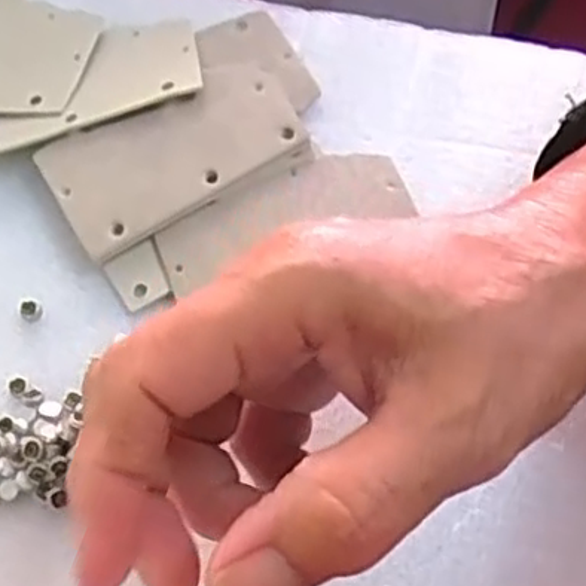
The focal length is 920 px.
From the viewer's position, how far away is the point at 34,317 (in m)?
0.309

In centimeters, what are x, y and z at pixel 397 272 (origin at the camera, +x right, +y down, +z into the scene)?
(2.1, -0.4, 18.5)

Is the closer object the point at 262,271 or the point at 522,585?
the point at 262,271

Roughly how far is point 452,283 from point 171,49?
0.199m

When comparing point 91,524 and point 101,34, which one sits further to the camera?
point 101,34

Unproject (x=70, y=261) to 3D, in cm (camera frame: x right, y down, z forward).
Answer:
(-7.6, -1.1, 31.8)

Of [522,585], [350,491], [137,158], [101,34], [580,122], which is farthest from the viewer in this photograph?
[101,34]

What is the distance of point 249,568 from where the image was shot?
173mm

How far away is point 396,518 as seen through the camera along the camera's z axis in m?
0.172

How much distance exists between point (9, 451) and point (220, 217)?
102mm

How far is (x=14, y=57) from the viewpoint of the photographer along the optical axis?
35.5cm

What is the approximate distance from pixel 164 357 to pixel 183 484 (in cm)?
4.7

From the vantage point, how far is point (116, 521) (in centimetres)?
18.3

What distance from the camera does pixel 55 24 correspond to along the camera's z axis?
0.365m

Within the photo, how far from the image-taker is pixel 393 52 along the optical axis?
0.350 metres

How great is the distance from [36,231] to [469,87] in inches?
6.46

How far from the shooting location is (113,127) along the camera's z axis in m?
0.327

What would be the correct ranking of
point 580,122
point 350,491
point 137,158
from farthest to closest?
point 137,158
point 580,122
point 350,491

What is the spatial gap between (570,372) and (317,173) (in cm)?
14.5

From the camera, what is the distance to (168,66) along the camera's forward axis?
0.340 m

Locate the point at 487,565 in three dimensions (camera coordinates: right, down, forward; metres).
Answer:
(0.057, 0.080, 0.262)

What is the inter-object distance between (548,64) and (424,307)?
0.191 m

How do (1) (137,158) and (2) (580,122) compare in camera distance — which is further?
(1) (137,158)
